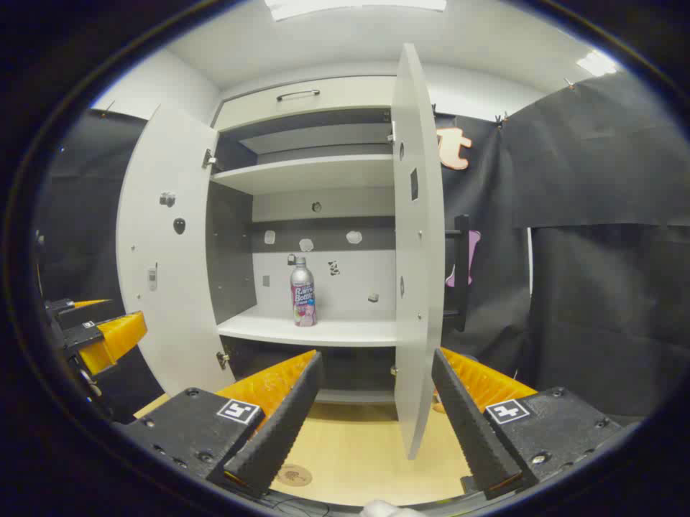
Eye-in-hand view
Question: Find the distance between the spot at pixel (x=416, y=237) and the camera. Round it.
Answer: 25 cm.

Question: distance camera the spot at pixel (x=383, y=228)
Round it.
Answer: 75 cm.

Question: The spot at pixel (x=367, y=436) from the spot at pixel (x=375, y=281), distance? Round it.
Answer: 56 cm.

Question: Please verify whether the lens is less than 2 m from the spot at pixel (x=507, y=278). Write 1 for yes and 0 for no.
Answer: 1

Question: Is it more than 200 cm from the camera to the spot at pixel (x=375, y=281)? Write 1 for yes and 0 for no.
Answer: 0

